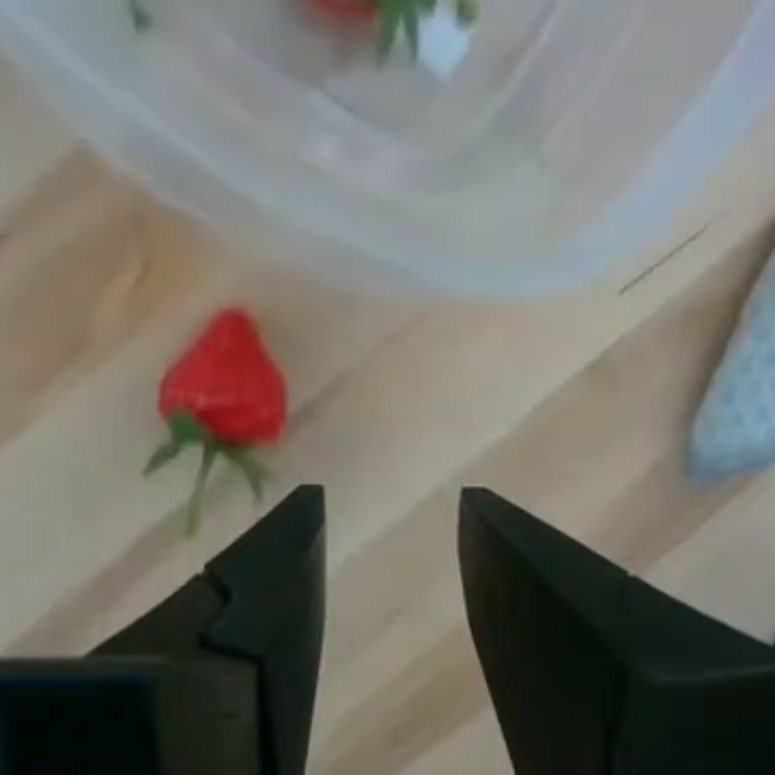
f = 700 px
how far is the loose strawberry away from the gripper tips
9.7 cm, roughly.

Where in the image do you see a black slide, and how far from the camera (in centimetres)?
I can't spot any black slide.

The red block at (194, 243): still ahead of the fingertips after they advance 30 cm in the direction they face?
No red block in view, so I can't say.

